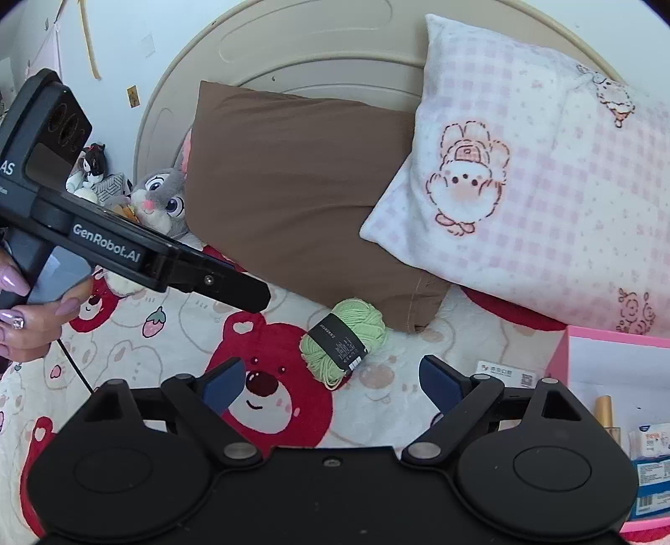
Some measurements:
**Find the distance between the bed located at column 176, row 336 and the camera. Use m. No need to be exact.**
around 0.53 metres

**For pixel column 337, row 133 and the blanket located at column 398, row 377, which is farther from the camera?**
pixel column 337, row 133

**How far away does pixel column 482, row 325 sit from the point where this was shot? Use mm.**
around 405 millimetres

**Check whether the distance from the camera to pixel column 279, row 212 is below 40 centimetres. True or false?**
false

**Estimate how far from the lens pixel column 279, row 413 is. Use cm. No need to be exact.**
around 39 centimetres

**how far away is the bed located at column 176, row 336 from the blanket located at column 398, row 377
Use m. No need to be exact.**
around 0.40 metres

